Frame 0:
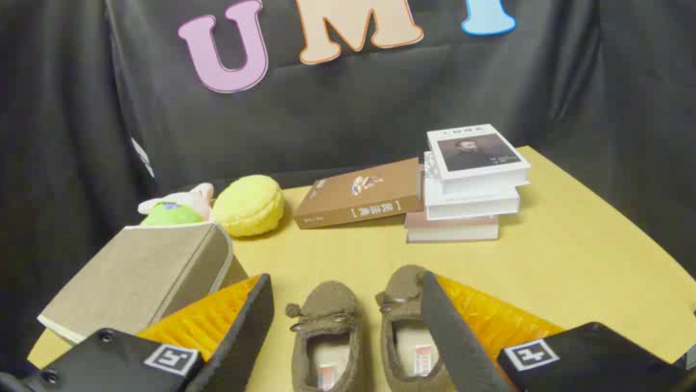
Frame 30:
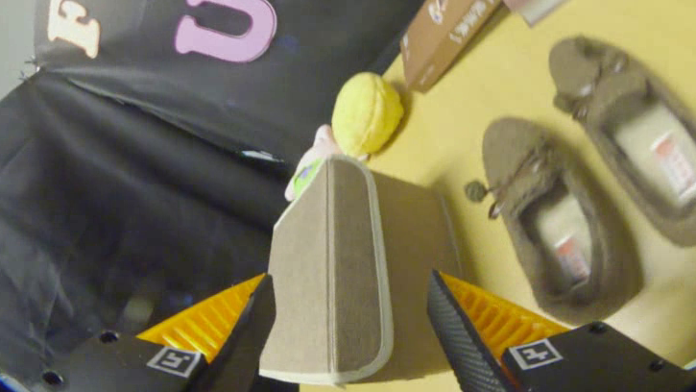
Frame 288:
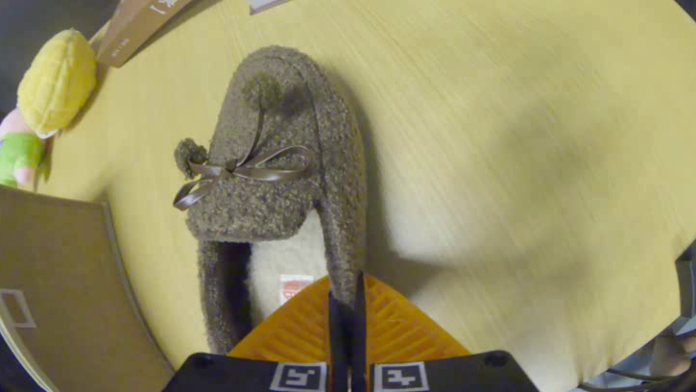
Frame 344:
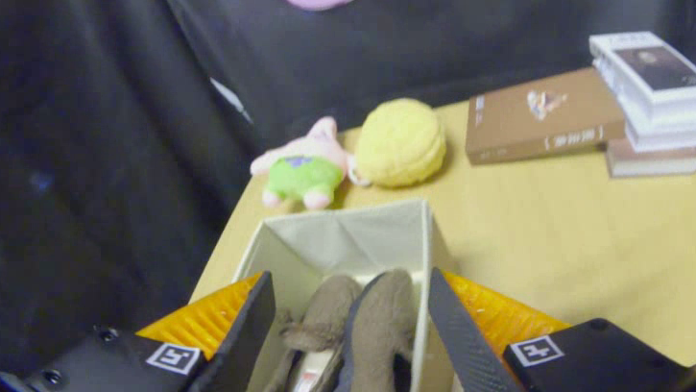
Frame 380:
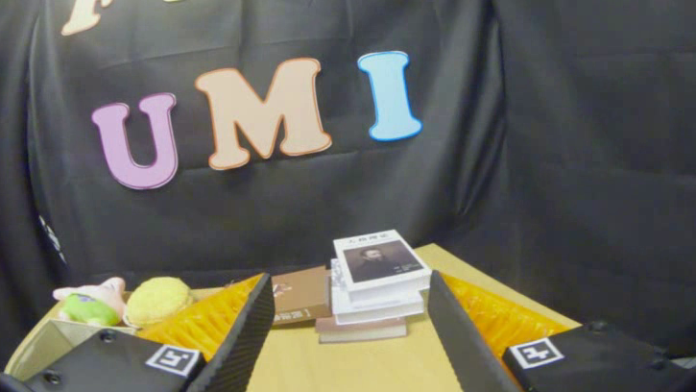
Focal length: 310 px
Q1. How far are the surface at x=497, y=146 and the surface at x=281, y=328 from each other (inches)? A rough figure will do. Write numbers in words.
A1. Thirty-eight inches.

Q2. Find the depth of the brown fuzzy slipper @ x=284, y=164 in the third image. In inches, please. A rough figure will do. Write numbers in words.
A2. Six inches.

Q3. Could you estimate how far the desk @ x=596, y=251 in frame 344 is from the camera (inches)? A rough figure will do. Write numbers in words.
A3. Twelve inches.

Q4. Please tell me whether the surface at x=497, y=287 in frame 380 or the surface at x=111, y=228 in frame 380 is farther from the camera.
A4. The surface at x=111, y=228 in frame 380.

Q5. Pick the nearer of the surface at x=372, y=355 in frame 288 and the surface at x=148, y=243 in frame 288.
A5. The surface at x=372, y=355 in frame 288.

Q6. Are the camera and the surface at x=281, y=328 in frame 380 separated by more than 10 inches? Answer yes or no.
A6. Yes.

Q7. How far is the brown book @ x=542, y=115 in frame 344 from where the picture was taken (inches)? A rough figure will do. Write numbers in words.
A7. Seventeen inches.

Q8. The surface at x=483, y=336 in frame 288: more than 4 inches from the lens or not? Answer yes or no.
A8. Yes.

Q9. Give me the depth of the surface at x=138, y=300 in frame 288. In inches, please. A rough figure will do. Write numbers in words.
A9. Ten inches.

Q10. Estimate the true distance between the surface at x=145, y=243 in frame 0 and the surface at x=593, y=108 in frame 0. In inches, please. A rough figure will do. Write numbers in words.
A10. Fifty inches.

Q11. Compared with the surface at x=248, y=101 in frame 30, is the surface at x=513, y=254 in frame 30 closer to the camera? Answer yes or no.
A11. Yes.

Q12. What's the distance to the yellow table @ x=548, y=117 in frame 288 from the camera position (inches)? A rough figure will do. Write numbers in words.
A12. Seven inches.

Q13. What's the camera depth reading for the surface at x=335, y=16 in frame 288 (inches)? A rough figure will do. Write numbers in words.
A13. Nine inches.

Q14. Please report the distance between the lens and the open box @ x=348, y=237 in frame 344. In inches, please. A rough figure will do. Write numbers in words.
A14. Fourteen inches.

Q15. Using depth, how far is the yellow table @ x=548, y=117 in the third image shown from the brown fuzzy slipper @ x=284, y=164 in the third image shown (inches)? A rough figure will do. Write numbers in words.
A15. Seven inches.

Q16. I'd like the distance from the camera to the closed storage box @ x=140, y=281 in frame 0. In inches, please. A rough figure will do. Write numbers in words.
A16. Twelve inches.

